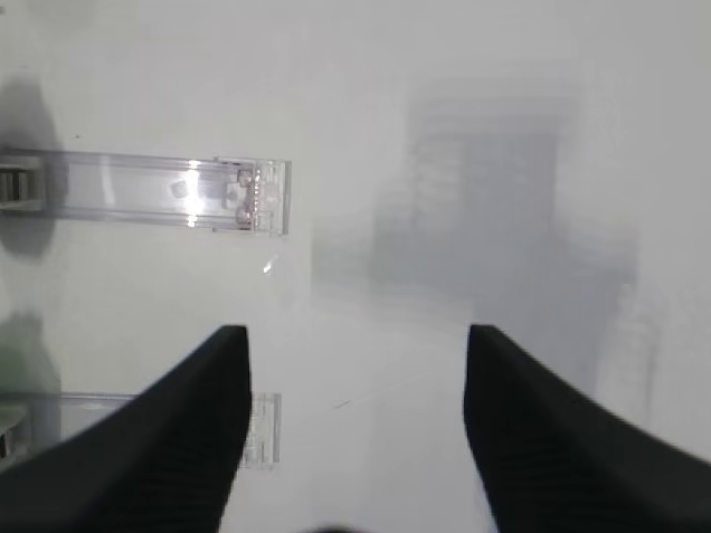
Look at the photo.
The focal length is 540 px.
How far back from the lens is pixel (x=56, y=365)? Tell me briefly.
Estimated at 11.3 inches.

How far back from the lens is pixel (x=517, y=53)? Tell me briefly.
Estimated at 10.5 inches.

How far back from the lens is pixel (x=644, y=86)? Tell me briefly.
Estimated at 10.7 inches.

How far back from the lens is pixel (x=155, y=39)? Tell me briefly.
Estimated at 10.2 inches.

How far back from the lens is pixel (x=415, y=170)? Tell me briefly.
Estimated at 10.9 inches.

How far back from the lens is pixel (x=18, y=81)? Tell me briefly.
Estimated at 10.3 inches.

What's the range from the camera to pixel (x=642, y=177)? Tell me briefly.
11.0 inches, roughly.

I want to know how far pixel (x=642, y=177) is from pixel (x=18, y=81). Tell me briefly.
12.3 inches

